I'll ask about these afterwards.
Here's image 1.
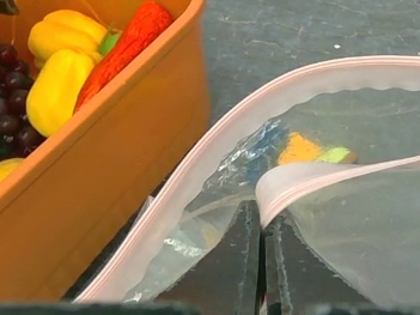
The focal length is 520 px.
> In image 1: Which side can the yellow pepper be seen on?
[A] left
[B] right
A
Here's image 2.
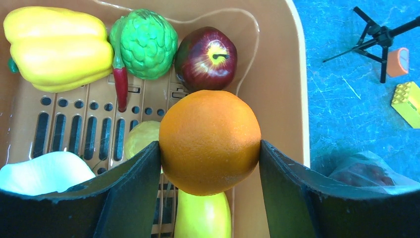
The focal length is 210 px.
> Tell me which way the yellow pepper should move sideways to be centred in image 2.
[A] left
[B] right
B
